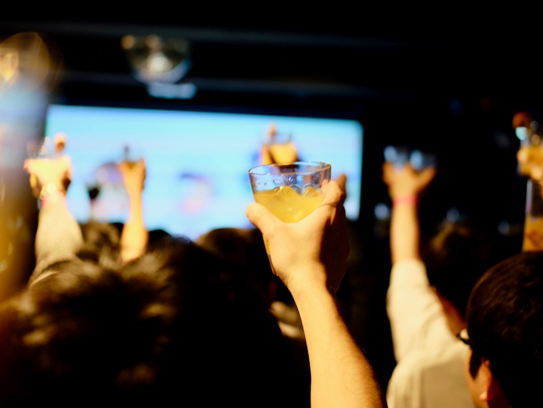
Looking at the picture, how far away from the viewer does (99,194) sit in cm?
365

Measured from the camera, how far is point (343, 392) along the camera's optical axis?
1.96 ft

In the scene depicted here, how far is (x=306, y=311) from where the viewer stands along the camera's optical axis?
663mm

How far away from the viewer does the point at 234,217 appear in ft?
12.7

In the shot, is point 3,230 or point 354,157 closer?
point 3,230

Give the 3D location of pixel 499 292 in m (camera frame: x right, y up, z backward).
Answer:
(0.56, -0.21, -1.03)

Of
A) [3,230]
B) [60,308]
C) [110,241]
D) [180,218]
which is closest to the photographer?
[60,308]

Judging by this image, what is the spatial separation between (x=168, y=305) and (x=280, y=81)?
3819 mm

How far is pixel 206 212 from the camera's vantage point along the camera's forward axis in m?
3.86

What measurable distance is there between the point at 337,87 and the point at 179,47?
1.55m

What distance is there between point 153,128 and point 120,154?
0.41m

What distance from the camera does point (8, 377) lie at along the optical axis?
57cm

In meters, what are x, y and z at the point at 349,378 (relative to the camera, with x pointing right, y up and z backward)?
(0.11, -0.25, -0.60)

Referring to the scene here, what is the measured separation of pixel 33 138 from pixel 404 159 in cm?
335

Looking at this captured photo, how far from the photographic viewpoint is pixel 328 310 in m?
0.65

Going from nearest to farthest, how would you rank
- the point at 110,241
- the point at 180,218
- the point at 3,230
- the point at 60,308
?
the point at 60,308
the point at 3,230
the point at 110,241
the point at 180,218

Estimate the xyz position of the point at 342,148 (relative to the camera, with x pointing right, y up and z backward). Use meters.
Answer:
(0.69, 0.53, -4.10)

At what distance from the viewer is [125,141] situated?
3911mm

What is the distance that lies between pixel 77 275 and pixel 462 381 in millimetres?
1093

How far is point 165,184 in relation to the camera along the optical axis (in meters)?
3.88

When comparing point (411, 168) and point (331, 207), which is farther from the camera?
point (411, 168)

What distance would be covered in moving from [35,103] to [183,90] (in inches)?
51.9

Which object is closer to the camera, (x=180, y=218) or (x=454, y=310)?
(x=454, y=310)
